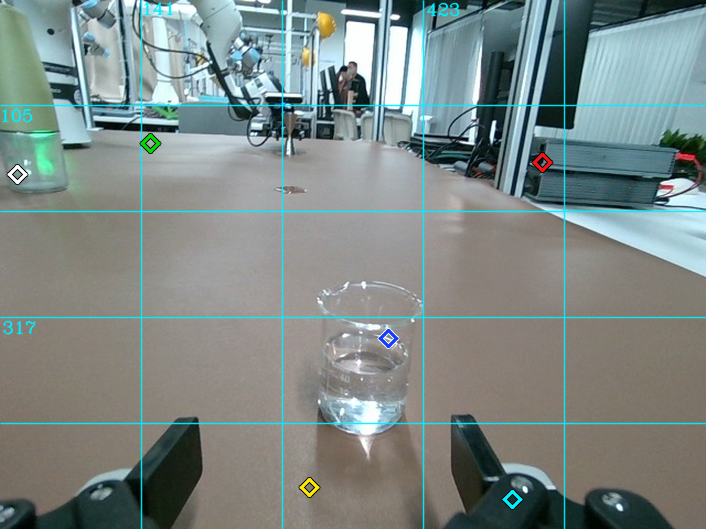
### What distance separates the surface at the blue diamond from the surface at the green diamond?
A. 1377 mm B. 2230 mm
A

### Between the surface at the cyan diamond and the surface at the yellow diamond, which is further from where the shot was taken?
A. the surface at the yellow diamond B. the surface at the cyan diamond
A

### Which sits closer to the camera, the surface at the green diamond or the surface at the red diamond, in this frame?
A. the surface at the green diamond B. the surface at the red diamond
B

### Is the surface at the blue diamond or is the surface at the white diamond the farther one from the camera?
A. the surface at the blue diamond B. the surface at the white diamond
B

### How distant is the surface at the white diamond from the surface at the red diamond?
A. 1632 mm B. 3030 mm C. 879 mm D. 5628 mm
C

